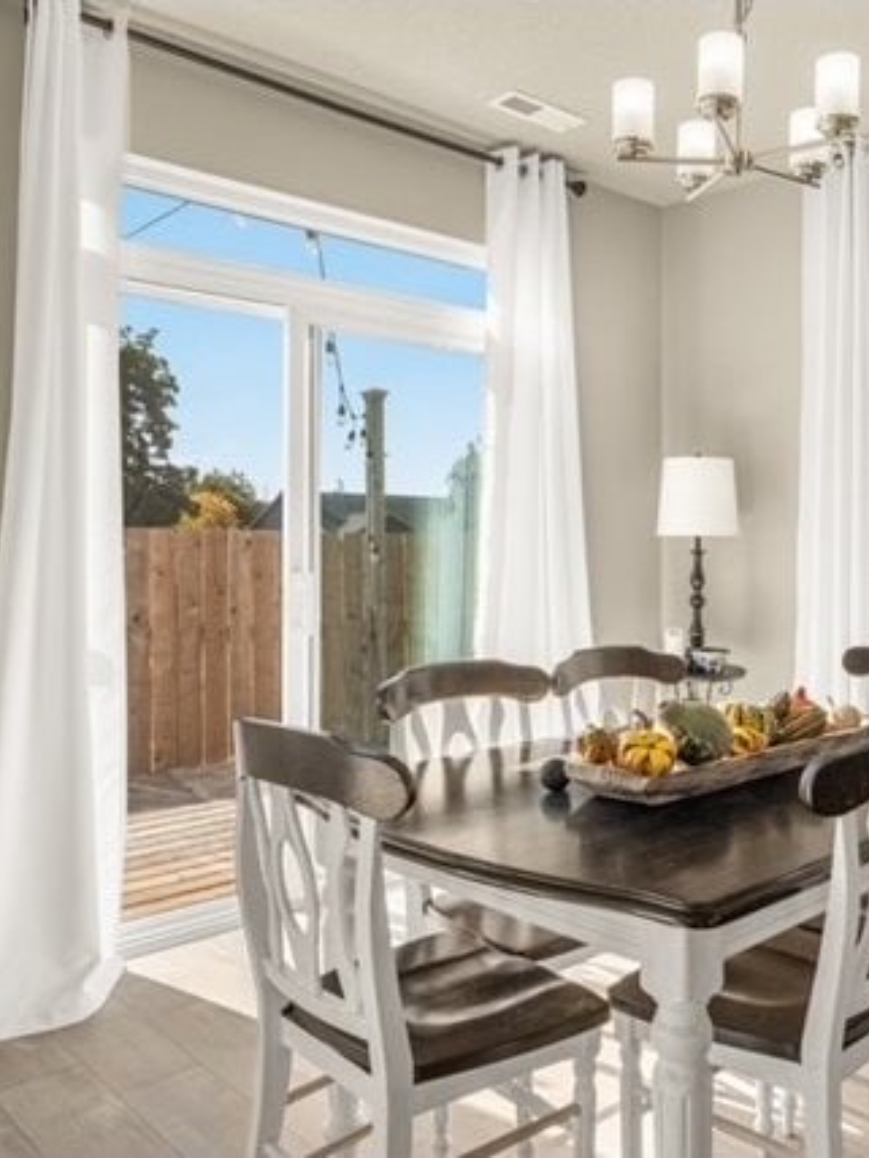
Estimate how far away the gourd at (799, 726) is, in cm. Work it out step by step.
Edges: (772, 732), (826, 717)
Physical span ~ 12.4 cm
Span in the image = sqrt((826 - 772)**2 + (732 - 717)**2) = 56 px
Focal length ~ 1120 px
Distance = focal length * physical span / span in the image = 1120 * 12.4 / 56 = 248.0 cm
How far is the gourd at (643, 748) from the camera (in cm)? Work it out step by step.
Edges: (615, 753), (678, 753)
Physical span ~ 12.0 cm
Span in the image = 678 - 615 = 63 px
Distance = focal length * physical span / span in the image = 1120 * 12.0 / 63 = 213.3 cm
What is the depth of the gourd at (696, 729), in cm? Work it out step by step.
Edges: (662, 724), (729, 724)
Physical span ~ 13.6 cm
Span in the image = 729 - 662 = 67 px
Distance = focal length * physical span / span in the image = 1120 * 13.6 / 67 = 227.3 cm
